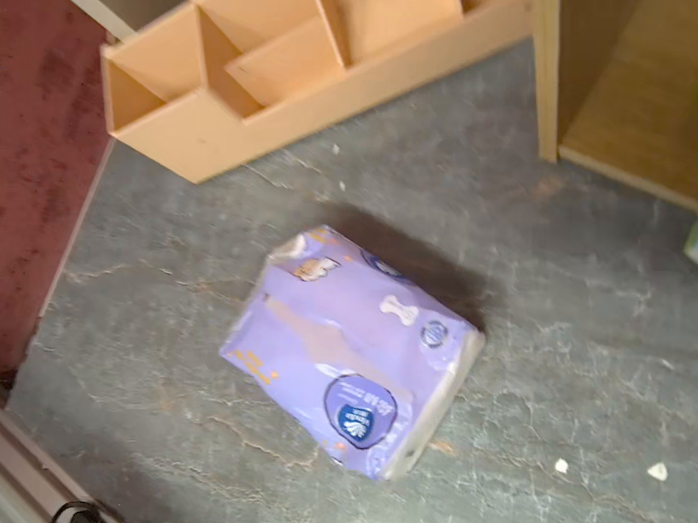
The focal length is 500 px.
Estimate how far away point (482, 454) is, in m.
0.312
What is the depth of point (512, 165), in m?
0.327
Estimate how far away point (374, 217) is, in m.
0.363
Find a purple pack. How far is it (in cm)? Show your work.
Location: (344, 339)
Edges: (254, 288), (441, 418)
Size in pixels = sqrt((441 - 254)**2 + (418 - 288)**2) = 228 px
True size ~ 14.1 cm
Distance = focal length * true size / size in pixels = 500 * 14.1 / 228 = 30.9 cm
